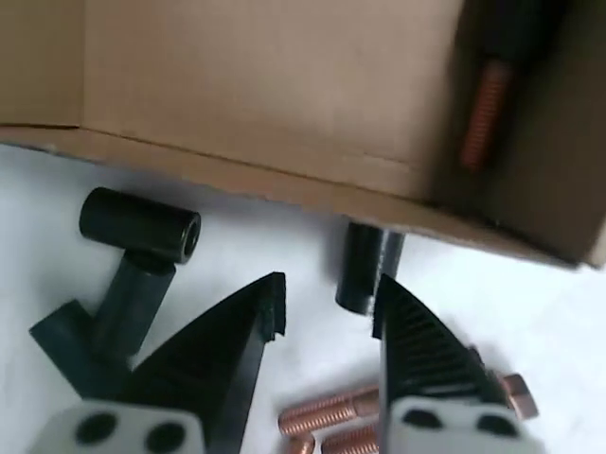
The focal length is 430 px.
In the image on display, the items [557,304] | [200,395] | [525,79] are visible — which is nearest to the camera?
[200,395]

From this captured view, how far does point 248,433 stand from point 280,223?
3.27 inches

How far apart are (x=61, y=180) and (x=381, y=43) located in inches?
4.57

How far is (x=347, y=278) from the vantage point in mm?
134

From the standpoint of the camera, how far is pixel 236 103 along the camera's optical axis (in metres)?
0.136

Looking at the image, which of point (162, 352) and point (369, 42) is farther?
point (369, 42)

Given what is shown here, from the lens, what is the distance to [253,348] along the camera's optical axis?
0.356ft

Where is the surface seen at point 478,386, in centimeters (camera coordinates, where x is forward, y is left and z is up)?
(8.6, -3.3, -3.2)

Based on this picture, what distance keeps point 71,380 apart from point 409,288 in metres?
0.121

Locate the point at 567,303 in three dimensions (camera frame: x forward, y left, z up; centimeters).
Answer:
(14.6, -8.7, -2.6)

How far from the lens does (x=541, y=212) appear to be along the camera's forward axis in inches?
4.04

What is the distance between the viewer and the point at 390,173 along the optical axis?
137 millimetres

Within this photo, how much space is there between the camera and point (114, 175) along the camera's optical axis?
0.481ft

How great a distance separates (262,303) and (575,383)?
11.7 cm

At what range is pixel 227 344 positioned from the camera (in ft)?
0.331

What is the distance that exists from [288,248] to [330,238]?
0.050 feet

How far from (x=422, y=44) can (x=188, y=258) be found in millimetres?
101

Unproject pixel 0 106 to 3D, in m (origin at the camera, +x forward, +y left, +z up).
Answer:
(0.109, 0.080, 0.031)

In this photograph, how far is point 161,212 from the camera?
0.132 meters

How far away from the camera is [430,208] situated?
0.128m

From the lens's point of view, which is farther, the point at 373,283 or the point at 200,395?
the point at 373,283

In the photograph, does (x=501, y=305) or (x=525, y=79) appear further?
(x=501, y=305)

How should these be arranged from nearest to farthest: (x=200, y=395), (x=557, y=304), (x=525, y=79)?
1. (x=200, y=395)
2. (x=525, y=79)
3. (x=557, y=304)
